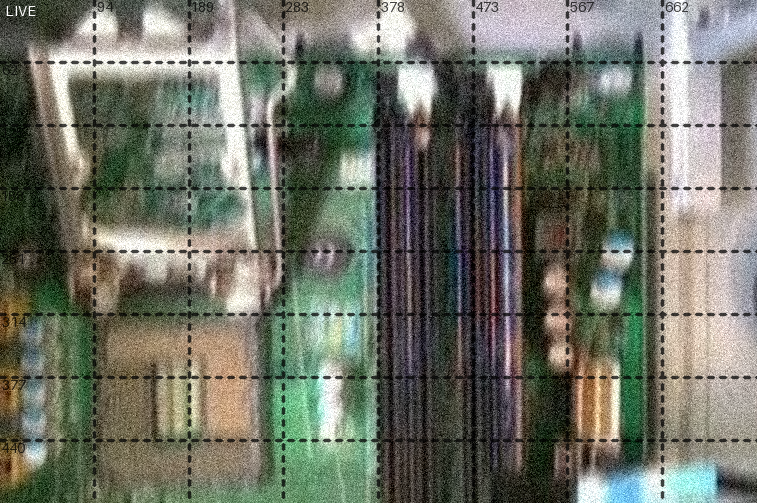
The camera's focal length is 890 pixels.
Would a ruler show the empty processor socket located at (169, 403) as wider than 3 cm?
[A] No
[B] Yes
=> B
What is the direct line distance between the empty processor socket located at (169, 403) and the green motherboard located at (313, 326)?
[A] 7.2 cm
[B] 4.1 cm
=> B
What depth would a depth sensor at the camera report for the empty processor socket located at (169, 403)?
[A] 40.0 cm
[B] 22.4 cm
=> B
